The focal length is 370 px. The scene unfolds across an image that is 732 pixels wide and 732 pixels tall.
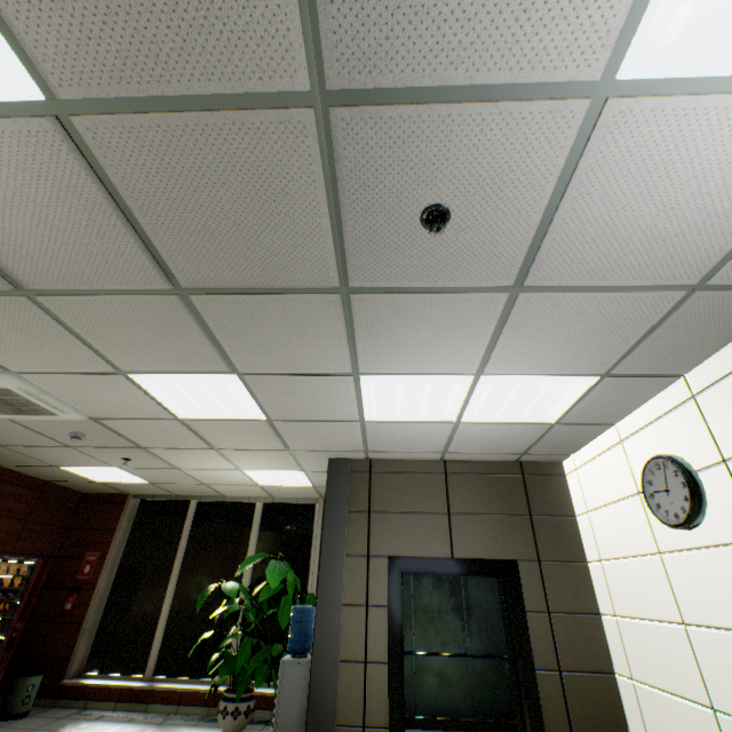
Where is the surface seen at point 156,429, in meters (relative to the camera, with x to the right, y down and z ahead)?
(-2.46, 0.74, 4.29)

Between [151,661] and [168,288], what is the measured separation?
23.6ft

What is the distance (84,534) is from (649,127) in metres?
9.76

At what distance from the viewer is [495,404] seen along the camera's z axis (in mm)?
3439

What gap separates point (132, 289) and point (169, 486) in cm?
581

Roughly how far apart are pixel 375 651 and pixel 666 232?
448 centimetres

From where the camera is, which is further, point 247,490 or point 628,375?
point 247,490

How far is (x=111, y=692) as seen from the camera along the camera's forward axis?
5.93 meters

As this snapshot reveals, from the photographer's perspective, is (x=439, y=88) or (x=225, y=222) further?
(x=225, y=222)

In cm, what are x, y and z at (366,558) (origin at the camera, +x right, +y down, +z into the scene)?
(1, 230, 437)

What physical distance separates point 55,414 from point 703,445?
19.3 feet

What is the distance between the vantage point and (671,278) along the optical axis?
202 centimetres

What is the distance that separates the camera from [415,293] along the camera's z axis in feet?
7.18

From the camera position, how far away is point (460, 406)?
3.51 meters

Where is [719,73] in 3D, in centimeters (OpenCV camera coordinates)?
(119, -98, 123)

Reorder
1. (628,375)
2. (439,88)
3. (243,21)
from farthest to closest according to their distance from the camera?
1. (628,375)
2. (439,88)
3. (243,21)

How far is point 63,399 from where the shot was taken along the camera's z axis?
365cm

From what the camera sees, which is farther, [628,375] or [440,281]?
[628,375]

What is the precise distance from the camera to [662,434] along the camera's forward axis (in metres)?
3.12

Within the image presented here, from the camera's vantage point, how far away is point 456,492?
4.72 m

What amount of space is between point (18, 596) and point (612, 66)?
866 centimetres

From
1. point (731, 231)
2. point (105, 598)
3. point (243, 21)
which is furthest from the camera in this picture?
point (105, 598)

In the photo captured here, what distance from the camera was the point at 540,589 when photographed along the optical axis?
163 inches
